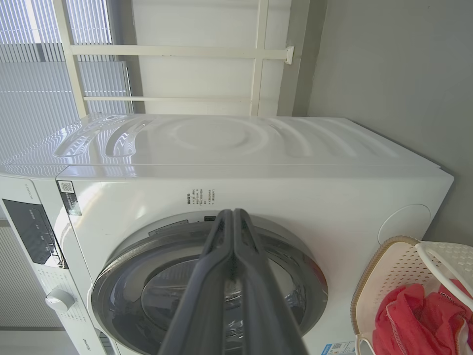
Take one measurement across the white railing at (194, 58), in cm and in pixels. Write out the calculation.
True size ≈ 91.0 cm
Endpoints: (65, 58), (292, 58)
Apparent size = 292 - 65 = 227 px
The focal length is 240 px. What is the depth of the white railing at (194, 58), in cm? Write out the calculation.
Distance = focal length * true size / apparent size = 240 * 91.0 / 227 = 96.2 cm
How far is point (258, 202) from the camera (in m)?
0.393
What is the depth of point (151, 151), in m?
0.443
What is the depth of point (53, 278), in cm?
46.2
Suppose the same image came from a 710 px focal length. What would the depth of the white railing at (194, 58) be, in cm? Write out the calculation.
Distance = focal length * true size / apparent size = 710 * 91.0 / 227 = 284.6 cm
